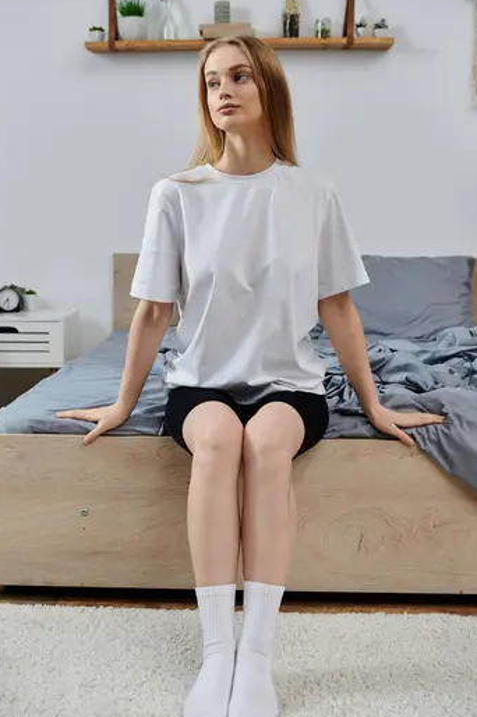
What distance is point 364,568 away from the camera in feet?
6.76

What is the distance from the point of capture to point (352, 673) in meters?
1.74

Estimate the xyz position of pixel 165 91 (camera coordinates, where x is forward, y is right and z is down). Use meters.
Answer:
(3.80, -0.30, -1.09)

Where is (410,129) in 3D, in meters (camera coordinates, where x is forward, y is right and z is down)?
(3.78, 0.70, -0.94)

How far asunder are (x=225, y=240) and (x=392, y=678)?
2.87 ft

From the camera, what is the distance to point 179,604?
6.87 feet

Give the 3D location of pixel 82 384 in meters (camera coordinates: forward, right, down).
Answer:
(2.43, -0.41, 0.07)

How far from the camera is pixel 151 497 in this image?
2.05 meters

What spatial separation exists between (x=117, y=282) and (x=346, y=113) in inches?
45.9

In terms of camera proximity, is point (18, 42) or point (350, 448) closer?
point (350, 448)

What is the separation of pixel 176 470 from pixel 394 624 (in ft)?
1.85

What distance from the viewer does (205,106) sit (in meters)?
1.88

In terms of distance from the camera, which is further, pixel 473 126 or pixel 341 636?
pixel 473 126

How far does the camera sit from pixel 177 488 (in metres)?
2.04

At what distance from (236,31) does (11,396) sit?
5.81 feet

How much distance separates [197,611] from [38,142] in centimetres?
243

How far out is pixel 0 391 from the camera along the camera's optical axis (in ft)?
13.0

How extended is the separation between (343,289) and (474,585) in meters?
0.73

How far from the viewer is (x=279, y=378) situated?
1.81 meters

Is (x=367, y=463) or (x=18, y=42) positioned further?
(x=18, y=42)

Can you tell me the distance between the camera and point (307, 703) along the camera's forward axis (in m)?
1.62
